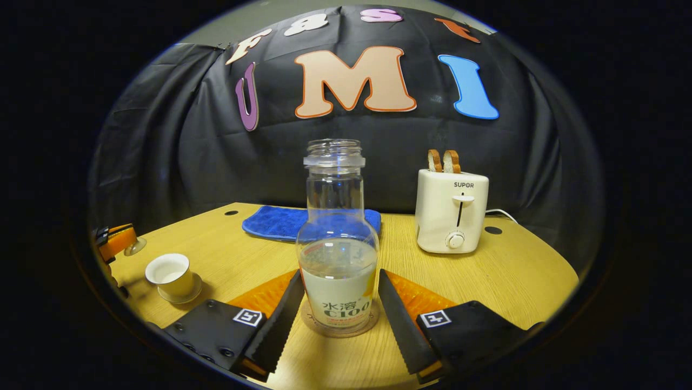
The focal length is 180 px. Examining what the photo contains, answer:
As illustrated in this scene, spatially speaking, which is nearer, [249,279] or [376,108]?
[249,279]

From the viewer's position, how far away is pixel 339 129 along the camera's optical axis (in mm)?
478

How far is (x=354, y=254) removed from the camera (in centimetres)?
10.1

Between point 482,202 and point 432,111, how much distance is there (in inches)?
13.17

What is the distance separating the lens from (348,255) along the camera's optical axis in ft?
0.328

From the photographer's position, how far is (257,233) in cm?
34.9

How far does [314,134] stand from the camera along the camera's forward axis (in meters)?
0.504

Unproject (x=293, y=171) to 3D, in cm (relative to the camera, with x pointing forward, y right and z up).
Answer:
(56.8, -18.3, 11.1)

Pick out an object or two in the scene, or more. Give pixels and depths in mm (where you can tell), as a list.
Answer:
- round coaster (340,333)
- open teacup (171,274)
- folded blue towel (275,222): 389 mm
- white toaster (452,210): 241 mm
- wooden tabletop (503,276)
- clear water bottle (337,254)

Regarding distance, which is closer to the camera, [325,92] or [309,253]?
[309,253]

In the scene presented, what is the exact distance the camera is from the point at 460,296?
157 mm

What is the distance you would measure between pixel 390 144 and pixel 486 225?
0.384 meters

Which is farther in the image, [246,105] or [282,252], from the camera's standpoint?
[246,105]

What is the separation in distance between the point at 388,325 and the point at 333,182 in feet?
0.579

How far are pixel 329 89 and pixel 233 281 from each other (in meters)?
0.608

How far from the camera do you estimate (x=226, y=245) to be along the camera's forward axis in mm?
312

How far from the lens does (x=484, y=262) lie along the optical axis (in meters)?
0.213

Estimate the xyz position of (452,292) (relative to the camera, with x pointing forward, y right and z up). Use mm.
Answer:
(168, 145, -143)
